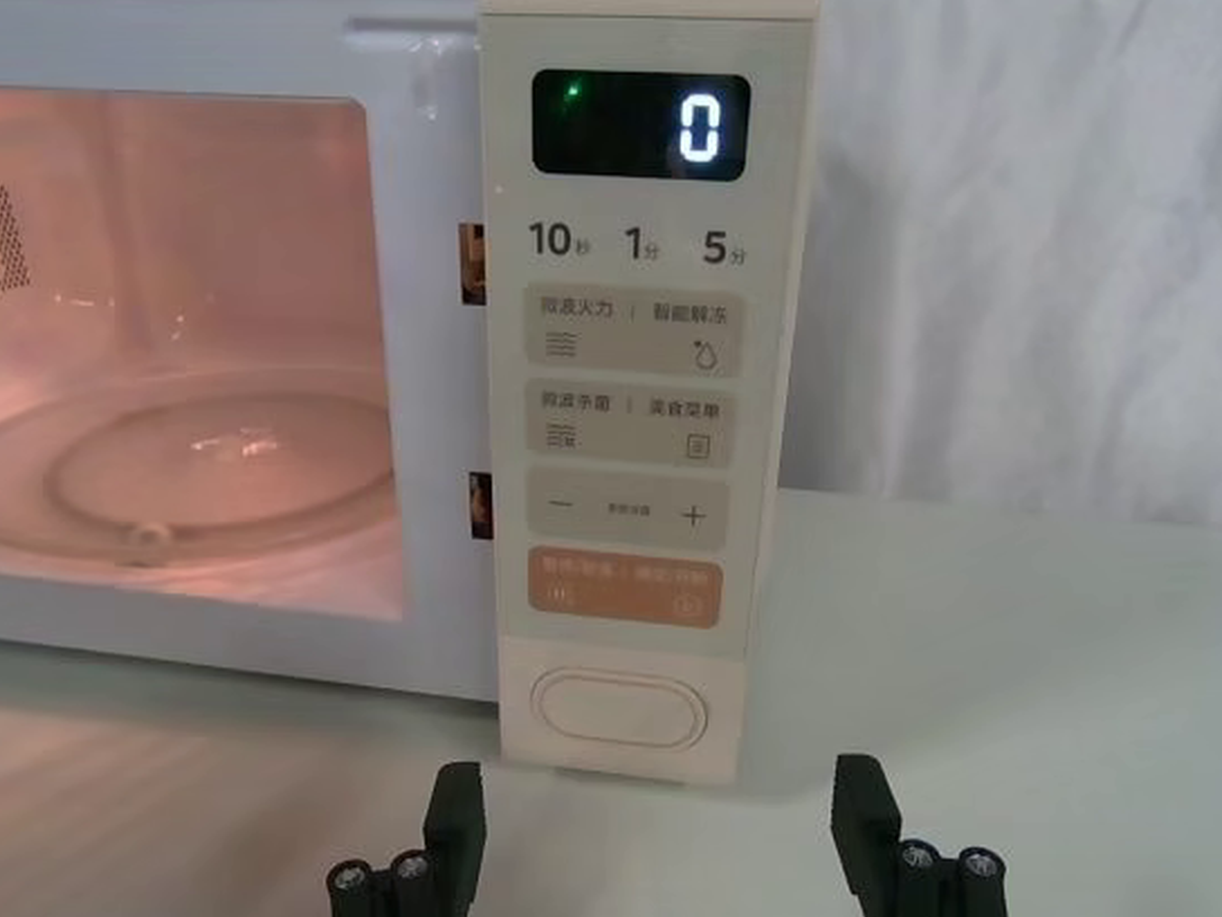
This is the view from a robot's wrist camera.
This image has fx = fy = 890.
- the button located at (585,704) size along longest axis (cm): 6
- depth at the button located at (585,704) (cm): 29
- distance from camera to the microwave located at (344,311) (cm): 57
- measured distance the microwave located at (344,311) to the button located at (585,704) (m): 0.38
